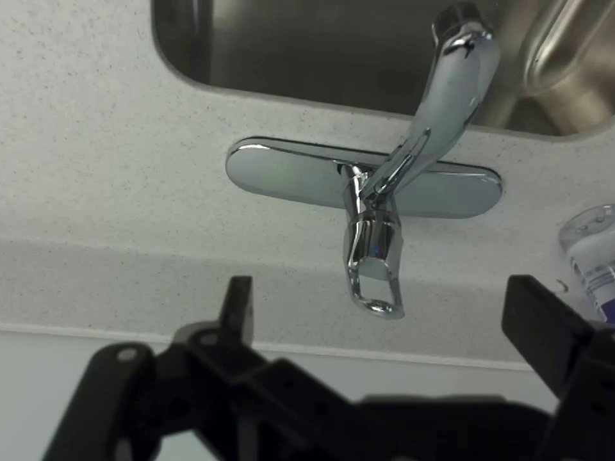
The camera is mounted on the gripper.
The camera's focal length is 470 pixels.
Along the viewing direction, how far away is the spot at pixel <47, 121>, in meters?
approx. 0.377 m
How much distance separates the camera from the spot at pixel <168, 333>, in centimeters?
approx. 44.6 cm
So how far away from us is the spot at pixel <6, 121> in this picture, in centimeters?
approx. 37.6 cm
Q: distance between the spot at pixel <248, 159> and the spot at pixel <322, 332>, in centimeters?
approx. 19.4 cm
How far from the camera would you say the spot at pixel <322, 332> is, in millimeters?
approx. 482 mm
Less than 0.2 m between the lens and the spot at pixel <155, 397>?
yes
